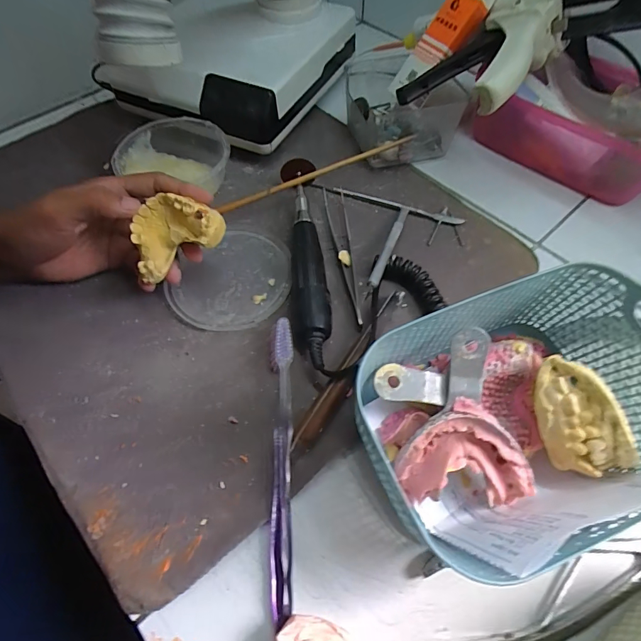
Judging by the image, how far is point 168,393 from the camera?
28.8cm

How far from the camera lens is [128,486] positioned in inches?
10.14

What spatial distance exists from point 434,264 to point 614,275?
0.481 feet

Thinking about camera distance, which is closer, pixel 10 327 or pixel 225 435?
pixel 225 435

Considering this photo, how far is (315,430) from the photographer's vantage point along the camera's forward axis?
25.9 centimetres

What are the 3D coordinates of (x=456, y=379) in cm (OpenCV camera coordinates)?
(8.0, 3.5, 23.7)

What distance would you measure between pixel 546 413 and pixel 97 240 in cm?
34.2

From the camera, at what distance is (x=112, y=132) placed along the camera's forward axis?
450 mm

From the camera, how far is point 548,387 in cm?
22.2

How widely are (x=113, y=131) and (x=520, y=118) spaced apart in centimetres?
42.2

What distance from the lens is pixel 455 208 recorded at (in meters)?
0.38

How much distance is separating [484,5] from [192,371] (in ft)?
1.27

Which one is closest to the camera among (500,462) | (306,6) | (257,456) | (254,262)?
(500,462)

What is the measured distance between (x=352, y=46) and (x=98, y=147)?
0.30 metres

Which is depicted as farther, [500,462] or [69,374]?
[69,374]

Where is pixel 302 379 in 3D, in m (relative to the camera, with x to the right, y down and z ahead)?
(-0.013, 0.043, 0.294)

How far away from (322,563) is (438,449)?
0.314 feet

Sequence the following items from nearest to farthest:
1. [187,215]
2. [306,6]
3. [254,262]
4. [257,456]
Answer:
[257,456] < [187,215] < [254,262] < [306,6]

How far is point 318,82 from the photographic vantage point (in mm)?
408

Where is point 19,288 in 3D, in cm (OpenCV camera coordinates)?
(-24.8, -2.7, 33.4)

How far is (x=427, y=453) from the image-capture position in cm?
23.6

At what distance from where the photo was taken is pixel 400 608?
0.23 meters

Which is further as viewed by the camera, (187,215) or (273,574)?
(187,215)
